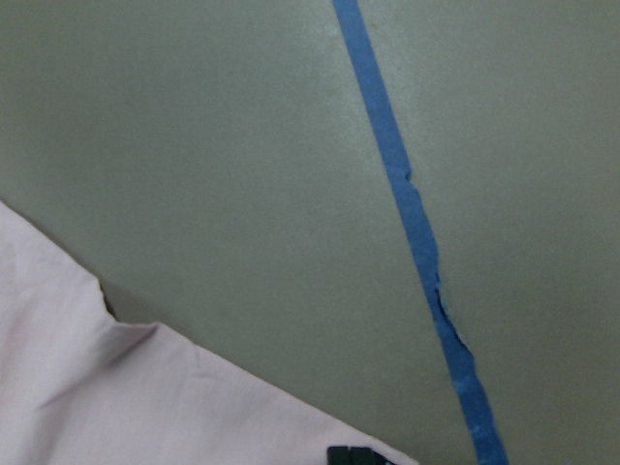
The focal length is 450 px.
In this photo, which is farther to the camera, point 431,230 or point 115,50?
point 115,50

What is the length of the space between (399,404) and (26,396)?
0.476 ft

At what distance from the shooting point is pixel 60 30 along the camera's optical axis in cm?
21.2

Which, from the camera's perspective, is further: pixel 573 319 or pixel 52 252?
pixel 52 252

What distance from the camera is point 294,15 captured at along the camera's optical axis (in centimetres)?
19.8

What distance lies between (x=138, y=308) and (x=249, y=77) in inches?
4.28

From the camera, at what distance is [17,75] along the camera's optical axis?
0.211 meters

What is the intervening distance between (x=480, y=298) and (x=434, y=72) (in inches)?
3.69

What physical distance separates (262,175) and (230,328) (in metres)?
0.064

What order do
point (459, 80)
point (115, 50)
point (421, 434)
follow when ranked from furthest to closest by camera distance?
1. point (115, 50)
2. point (459, 80)
3. point (421, 434)

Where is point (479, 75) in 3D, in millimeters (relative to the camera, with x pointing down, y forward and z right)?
(-64, 183, 68)

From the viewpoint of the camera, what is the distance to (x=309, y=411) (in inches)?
6.61

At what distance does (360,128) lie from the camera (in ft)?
0.608

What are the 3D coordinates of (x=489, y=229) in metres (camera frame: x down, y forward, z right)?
(-0.001, 0.172, 0.068)

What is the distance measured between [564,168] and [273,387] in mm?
140

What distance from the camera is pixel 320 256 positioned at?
0.178 metres

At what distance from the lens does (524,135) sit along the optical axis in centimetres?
17.6

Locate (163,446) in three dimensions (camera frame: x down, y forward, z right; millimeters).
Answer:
(83, 172, -57)

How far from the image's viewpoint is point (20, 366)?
179 millimetres

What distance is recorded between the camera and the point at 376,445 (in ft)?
0.528

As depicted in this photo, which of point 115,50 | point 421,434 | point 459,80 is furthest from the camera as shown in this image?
point 115,50

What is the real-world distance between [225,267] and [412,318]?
76 mm
